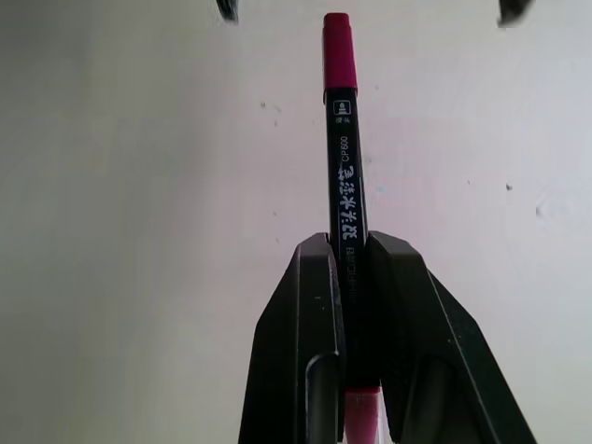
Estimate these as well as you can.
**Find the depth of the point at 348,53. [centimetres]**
about 10.3 cm

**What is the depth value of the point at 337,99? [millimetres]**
about 100 mm

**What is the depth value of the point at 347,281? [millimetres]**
about 83 mm

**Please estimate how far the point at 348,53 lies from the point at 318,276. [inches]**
about 2.6 in

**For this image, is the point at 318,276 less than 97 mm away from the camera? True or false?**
true

